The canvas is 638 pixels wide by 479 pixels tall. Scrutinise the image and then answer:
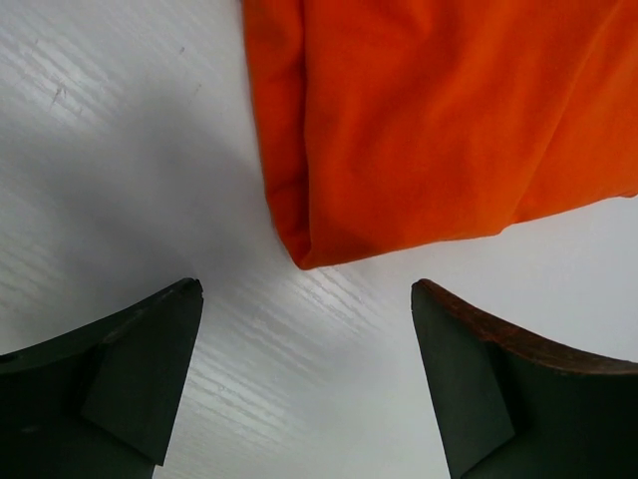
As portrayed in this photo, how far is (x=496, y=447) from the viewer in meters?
0.080

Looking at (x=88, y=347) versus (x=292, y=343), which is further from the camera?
(x=292, y=343)

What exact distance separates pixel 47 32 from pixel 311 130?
0.280 ft

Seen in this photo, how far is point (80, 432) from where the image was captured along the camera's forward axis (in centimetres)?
7.6

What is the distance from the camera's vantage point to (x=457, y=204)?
0.155m

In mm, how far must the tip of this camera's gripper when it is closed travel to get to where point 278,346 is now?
41

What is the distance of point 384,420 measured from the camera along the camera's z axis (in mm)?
214

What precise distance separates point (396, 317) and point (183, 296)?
11.1 cm

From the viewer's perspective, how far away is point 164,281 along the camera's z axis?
147 millimetres

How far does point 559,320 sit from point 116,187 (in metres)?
0.279

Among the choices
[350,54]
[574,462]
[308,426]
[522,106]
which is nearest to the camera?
[574,462]

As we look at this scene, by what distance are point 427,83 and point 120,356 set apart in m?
0.132

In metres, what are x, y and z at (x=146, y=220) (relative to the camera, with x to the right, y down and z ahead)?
(-0.063, -0.009, 0.139)

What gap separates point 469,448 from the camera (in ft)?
0.310

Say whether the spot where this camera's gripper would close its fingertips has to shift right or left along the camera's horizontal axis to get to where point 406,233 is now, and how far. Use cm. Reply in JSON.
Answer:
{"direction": "right", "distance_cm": 3.8}

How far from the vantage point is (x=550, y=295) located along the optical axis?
0.835 feet

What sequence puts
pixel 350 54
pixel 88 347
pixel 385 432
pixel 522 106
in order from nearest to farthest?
1. pixel 88 347
2. pixel 350 54
3. pixel 522 106
4. pixel 385 432

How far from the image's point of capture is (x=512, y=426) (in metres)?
0.073

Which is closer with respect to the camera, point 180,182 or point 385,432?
point 180,182

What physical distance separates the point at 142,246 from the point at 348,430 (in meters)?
0.140

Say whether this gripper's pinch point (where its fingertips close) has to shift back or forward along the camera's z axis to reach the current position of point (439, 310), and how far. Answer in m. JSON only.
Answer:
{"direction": "back", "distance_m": 0.033}

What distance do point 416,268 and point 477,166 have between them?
0.064 meters

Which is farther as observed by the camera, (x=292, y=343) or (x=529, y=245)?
(x=529, y=245)

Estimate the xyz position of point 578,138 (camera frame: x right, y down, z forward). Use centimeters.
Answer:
(12.2, -5.1, 18.3)

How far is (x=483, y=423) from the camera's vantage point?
0.283 ft

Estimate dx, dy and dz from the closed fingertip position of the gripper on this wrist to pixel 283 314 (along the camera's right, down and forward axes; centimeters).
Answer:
(-1.1, 1.4, 2.3)

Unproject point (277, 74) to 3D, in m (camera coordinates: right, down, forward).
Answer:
(-0.016, -0.062, 0.140)
